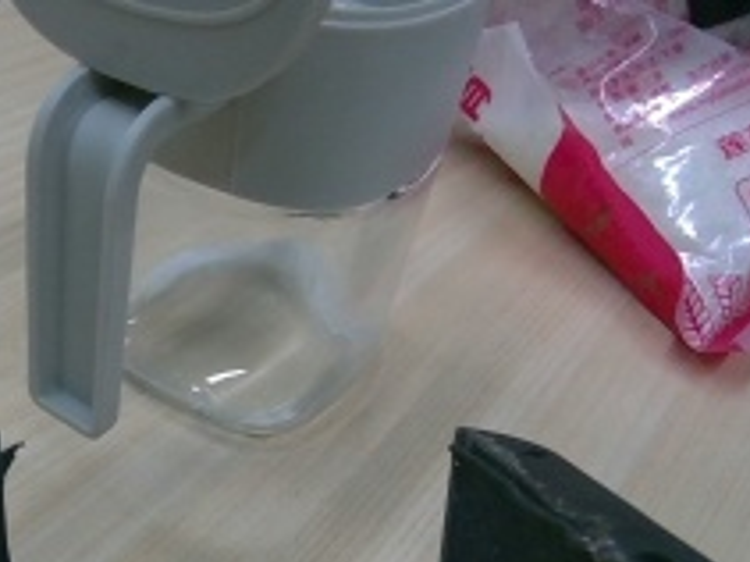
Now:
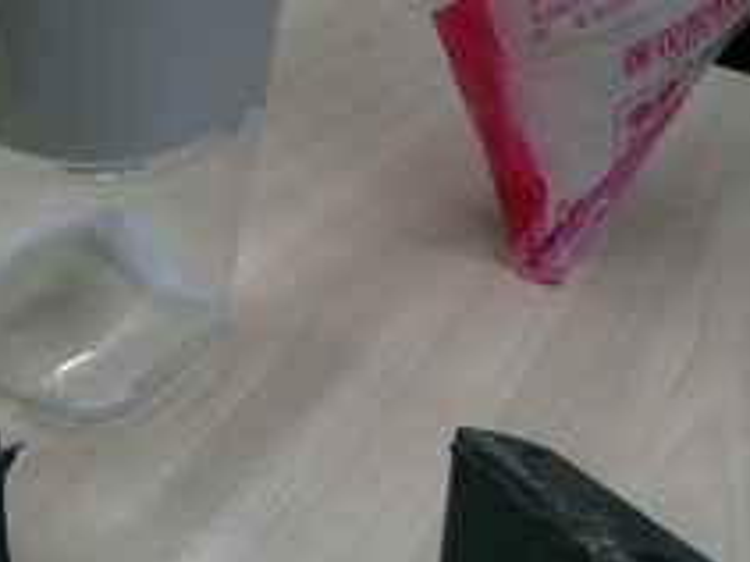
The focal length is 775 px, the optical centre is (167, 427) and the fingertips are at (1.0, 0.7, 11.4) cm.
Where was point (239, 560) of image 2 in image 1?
out of view
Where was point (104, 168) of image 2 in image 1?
[303, 214]
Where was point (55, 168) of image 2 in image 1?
[260, 211]
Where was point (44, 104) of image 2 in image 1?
[267, 160]
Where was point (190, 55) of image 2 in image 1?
[392, 121]
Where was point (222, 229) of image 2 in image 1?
[387, 269]
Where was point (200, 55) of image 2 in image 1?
[400, 121]
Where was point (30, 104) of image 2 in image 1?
[256, 159]
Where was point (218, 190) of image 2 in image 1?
[391, 232]
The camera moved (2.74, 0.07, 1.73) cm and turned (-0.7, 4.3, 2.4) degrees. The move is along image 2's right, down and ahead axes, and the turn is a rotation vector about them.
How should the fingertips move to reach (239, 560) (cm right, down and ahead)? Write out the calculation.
Same point in image 1: out of view, so can't triangulate
Estimated depth ≈ 16.3 cm
Right of the camera = (x − centre x) × depth ÷ focal length = (239 − 167) × 16.3 ÷ 775 = 1.5 cm
Down from the camera = (y − centre y) × depth ÷ focal length = (560 − 427) × 16.3 ÷ 775 = 2.8 cm
From the fingertips = (right, down, depth) − fingertips = (1.5, 2.8, 16.3) − (1.0, 0.7, 11.4) = (0.5, 2.1, 4.9) cm
Between the fingers? no
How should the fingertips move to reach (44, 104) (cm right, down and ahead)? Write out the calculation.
Same point in image 1: (267, 160)
Lens distortion: small
Without the rotation = (267, 160) rotated by (0.7, -4.3, -2.4) degrees = (197, 148)
Shift in x = 197 − 44 = 153 px
Pixels from centre = 197 − 167 = 30 px
Depth = (focal length × move right − pixels from centre × move ahead) ÷ shift = (775 × 2.74 − 30 × 1.73) ÷ 153 = (2123.5 − 51.9) ÷ 153 = 2071.6 ÷ 153 = 13.5 cm
Right of the camera = (x − centre x) × depth ÷ focal length = (44 − 167) × 13.5 ÷ 775 = -2.1 cm
Down from the camera = (y − centre y) × depth ÷ focal length = (104 − 427) × 13.5 ÷ 775 = -5.6 cm
From the fingertips = (right, down, depth) − fingertips = (-2.1, -5.6, 13.5) − (1.0, 0.7, 11.4) = (-3.1, -6.3, 2.1) cm
Between the fingers? no
